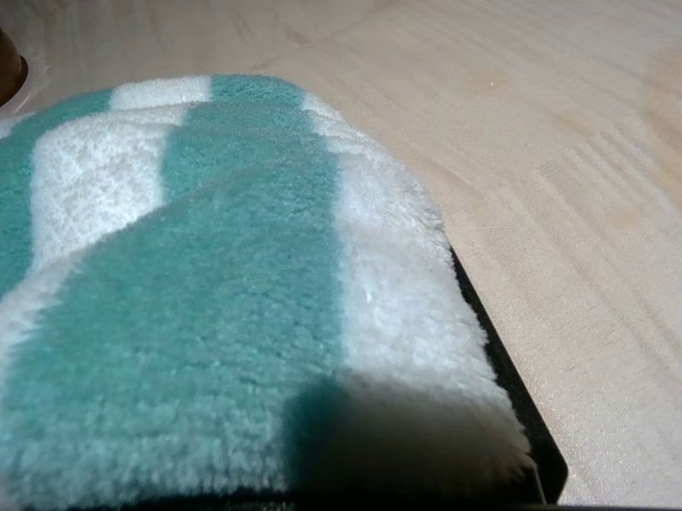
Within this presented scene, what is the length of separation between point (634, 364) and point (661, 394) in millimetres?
11

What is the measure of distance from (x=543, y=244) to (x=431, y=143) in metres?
0.06

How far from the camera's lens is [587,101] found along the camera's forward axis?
193 millimetres

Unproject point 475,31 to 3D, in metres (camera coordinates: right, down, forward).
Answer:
(0.068, -0.113, 0.229)

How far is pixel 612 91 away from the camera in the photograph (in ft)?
0.64

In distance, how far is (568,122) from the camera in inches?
7.40

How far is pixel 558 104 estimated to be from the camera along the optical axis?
0.19m

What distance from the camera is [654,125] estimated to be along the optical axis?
181mm

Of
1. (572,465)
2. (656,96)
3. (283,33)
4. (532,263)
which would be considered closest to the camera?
(572,465)

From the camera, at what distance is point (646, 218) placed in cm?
15.8

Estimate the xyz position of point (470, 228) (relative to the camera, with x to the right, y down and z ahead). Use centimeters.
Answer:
(4.8, -1.0, 16.7)

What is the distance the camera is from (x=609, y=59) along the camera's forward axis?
0.675ft

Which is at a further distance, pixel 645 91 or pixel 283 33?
pixel 283 33

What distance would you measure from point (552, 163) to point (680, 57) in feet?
0.30

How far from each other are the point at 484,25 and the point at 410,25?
1.48 inches

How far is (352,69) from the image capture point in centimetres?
22.7

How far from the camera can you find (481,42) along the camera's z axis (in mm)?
224

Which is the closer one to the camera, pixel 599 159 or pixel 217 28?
pixel 599 159

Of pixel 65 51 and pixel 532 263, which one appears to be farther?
pixel 65 51

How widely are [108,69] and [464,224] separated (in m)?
0.21

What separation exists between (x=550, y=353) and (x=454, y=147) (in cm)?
9.3

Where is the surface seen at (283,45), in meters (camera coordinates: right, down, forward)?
(-0.030, -0.111, 0.245)

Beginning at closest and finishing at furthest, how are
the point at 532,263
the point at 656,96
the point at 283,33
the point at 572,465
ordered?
the point at 572,465
the point at 532,263
the point at 656,96
the point at 283,33
